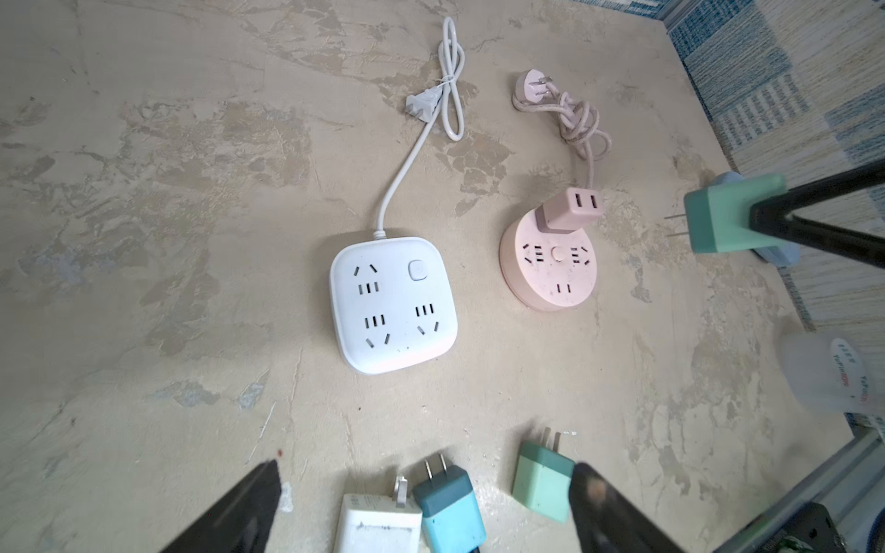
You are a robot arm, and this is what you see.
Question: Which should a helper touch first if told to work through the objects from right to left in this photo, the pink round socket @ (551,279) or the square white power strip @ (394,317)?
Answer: the pink round socket

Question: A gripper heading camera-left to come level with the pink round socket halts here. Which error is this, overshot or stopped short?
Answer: overshot

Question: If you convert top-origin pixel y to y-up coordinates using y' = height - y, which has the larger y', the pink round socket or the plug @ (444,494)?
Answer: the pink round socket

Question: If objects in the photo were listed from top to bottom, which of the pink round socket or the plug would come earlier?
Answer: the pink round socket

